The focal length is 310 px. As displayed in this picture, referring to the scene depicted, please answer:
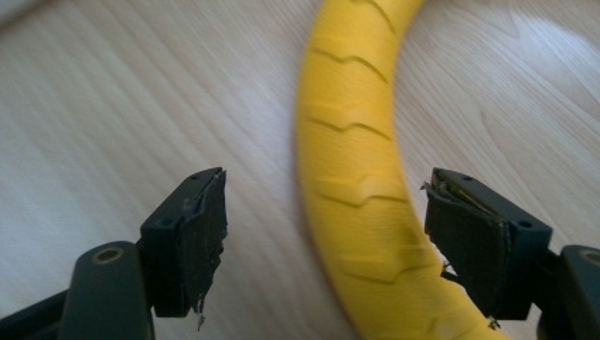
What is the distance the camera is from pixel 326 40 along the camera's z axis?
4.67 inches

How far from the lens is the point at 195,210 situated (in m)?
0.076

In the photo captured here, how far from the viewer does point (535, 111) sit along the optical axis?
0.161 metres

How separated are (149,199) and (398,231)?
10.8 centimetres

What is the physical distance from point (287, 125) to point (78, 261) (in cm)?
10.4

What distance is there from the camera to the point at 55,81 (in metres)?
0.146

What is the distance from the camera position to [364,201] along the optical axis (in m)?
0.103

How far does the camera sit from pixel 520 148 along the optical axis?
158 mm

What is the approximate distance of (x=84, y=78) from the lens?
0.147 meters

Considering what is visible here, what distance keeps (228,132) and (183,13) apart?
6.8cm

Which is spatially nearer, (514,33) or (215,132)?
(215,132)

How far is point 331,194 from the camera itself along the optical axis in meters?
0.106

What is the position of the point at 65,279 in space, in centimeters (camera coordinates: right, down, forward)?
(-10.0, 4.7, 13.1)

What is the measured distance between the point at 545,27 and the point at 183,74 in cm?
19.8

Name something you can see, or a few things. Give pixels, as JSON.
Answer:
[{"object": "blurred ring", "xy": [354, 142]}]

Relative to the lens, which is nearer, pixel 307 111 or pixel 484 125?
pixel 307 111

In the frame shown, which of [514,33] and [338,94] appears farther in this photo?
[514,33]

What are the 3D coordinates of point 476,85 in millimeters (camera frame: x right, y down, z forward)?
(94, -45, 162)
